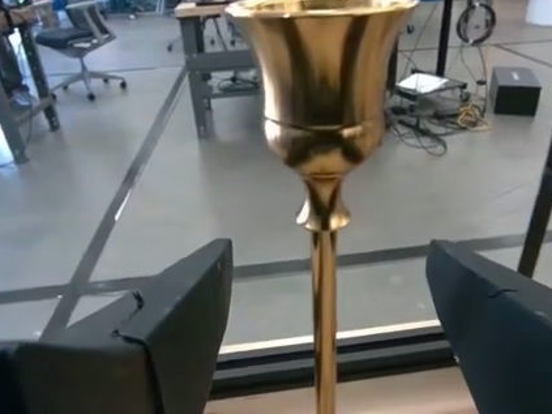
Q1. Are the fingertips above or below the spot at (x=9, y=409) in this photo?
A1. Above.

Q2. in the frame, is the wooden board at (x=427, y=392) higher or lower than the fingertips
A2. Lower.

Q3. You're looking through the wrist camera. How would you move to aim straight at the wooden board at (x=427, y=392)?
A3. Right 0.074m and down 0.159m.

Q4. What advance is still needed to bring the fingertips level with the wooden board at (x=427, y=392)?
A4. 0.107m.

